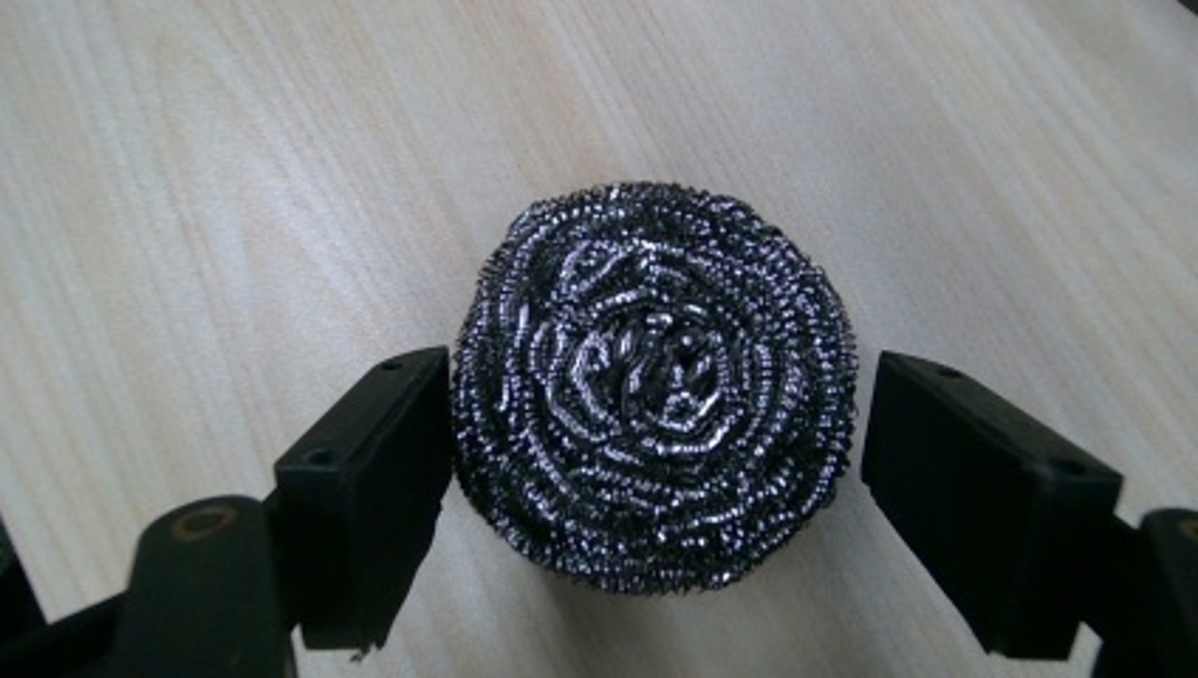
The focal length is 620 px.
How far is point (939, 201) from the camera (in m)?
0.118
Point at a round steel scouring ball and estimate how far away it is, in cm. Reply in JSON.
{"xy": [654, 377], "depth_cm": 7.8}
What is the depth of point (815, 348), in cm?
8.2
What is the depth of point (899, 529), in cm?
8.6
